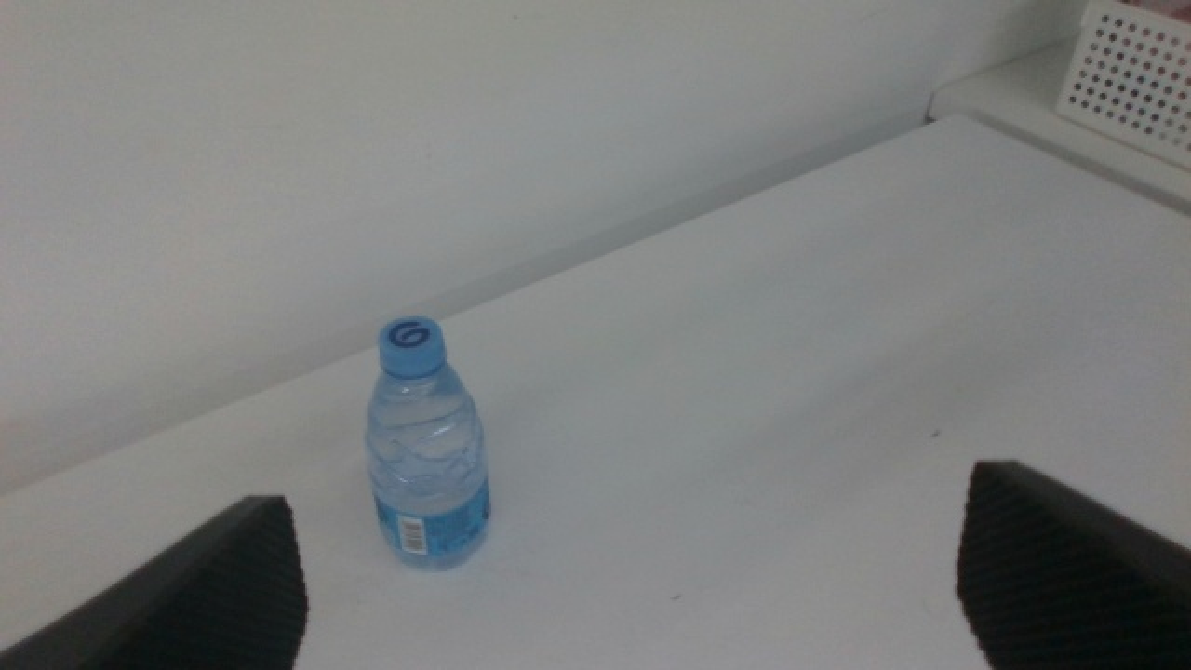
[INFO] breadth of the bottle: 6.1 cm
